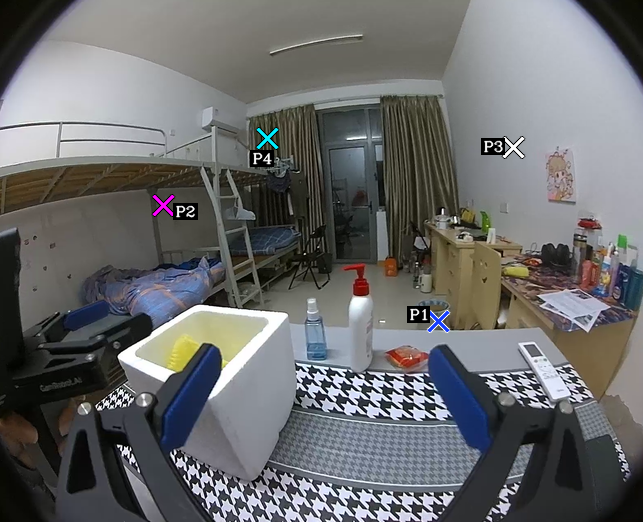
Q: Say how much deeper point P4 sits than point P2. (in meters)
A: approx. 1.5 m
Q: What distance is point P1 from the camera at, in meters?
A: approx. 1.6 m
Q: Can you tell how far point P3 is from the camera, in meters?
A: approx. 1.4 m
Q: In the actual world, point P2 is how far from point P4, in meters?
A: approx. 2.3 m
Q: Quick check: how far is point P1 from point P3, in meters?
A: approx. 1.5 m
